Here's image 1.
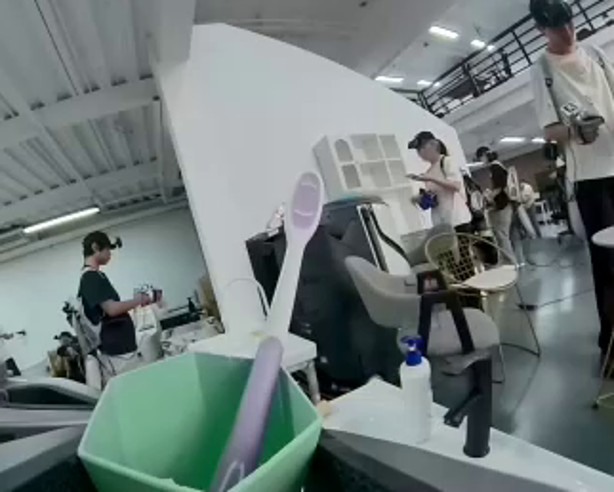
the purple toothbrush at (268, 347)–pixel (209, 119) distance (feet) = 7
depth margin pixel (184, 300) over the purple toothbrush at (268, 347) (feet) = 14
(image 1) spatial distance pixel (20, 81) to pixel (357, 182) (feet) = 10
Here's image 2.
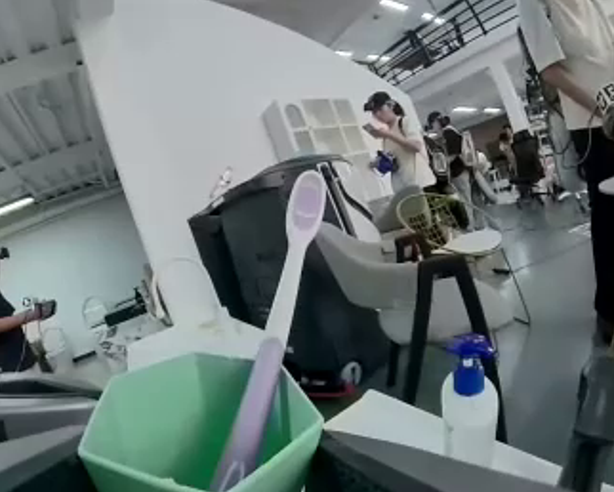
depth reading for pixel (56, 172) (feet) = 9
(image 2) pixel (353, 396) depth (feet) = 4
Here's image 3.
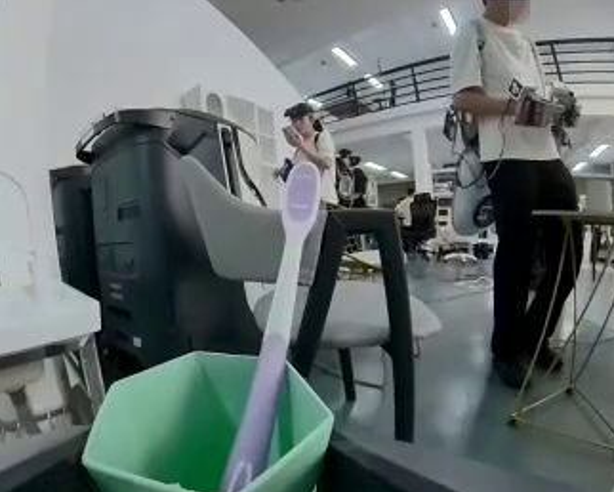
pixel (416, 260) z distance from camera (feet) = 17
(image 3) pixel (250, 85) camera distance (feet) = 10
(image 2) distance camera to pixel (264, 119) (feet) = 9
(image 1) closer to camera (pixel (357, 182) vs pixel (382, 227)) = pixel (382, 227)
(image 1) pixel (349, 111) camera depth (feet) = 11
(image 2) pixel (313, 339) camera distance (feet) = 4
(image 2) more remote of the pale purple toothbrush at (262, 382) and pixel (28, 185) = pixel (28, 185)
